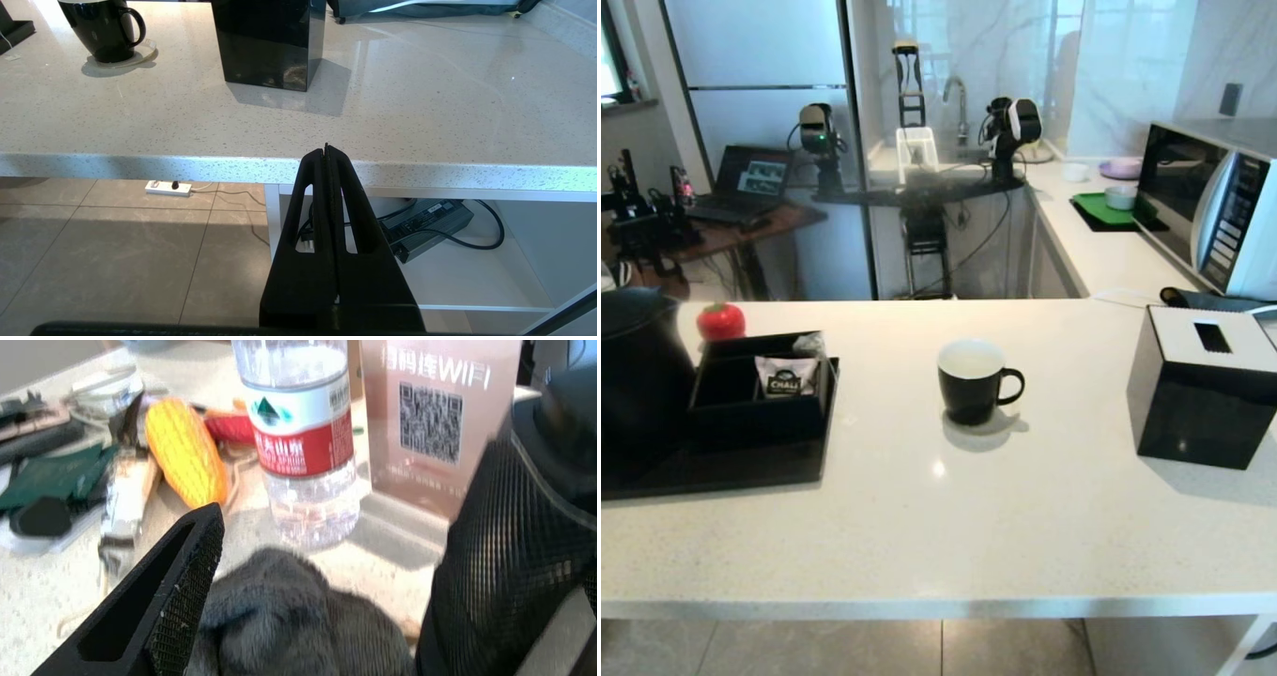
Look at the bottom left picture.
Question: The pink sign located at <436, 386> and pixel <20, 601>: which one is nearer to the camera?
[A] pixel <20, 601>
[B] the pink sign located at <436, 386>
Answer: B

Question: Estimate the distance between the camera and the grey cloth located at <271, 667>.
[A] 34.7 cm
[B] 20.3 cm
Answer: B

Question: Find the distance between pixel <336, 449> and the camera.
[A] 15.9 cm
[B] 28.4 cm
Answer: B

Question: Please report the distance between the lens and pixel <321, 446>.
[A] 44.2 cm
[B] 17.5 cm
[C] 27.8 cm
[D] 11.0 cm
Answer: C

Question: Depth reading at pixel <345, 512>?
[A] 31.8 cm
[B] 64.5 cm
Answer: A

